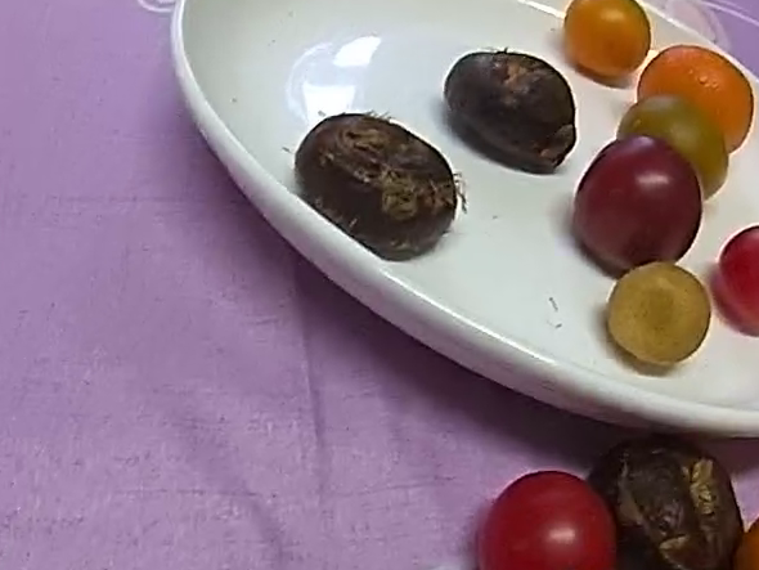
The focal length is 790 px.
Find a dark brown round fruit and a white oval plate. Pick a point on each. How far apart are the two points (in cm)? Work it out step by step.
Dark brown round fruit: pixel (368, 176), depth: about 18.7 cm
White oval plate: pixel (297, 26), depth: about 26.2 cm
Offset across the image: about 7.8 cm
Depth offset = 26.2 - 18.7 = 7.5 cm
Total distance = sqrt(offset across the image^2 + depth offset^2) = sqrt(7.8^2 + 7.5^2) = 10.8 cm
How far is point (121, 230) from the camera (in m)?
0.20
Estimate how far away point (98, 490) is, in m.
0.16
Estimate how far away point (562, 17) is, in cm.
30.3
